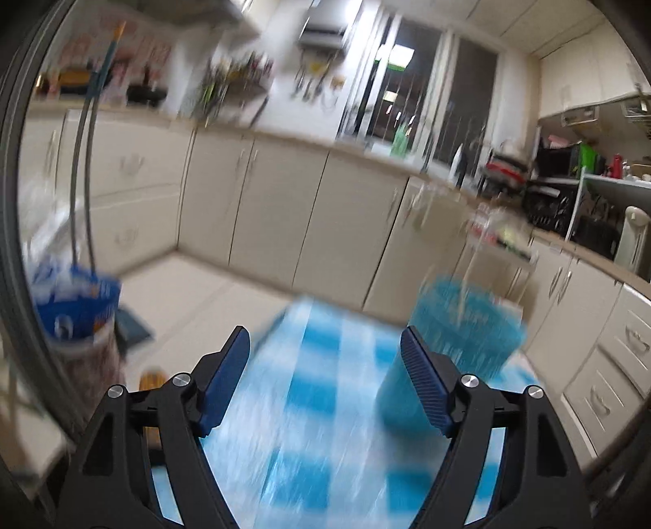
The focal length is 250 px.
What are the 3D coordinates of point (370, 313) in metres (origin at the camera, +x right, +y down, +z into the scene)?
(0.238, 0.249, 1.258)

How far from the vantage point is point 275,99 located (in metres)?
1.47

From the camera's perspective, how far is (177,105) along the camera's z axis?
1.38 meters

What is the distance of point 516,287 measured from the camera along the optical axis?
1.00 m

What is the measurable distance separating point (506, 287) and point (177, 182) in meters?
1.88

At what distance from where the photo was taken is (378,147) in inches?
61.79

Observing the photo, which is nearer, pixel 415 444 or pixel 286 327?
pixel 415 444

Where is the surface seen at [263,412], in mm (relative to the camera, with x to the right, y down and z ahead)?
(-62, 151, 217)

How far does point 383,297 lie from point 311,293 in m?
0.37

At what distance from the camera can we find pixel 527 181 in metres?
1.24

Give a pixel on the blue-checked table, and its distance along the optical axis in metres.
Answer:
(313, 387), 0.272 metres

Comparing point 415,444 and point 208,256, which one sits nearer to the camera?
point 415,444

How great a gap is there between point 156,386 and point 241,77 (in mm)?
1809

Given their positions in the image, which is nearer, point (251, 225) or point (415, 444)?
point (415, 444)

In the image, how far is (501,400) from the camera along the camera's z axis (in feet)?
0.20

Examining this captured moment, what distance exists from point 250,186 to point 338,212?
455 millimetres

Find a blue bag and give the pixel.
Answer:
[77,304]

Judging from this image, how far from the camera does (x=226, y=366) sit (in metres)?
0.09

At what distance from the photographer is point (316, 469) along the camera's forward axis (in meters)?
0.17

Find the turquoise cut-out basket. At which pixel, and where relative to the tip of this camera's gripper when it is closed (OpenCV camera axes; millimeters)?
[464,330], offset (116, 19, 47)
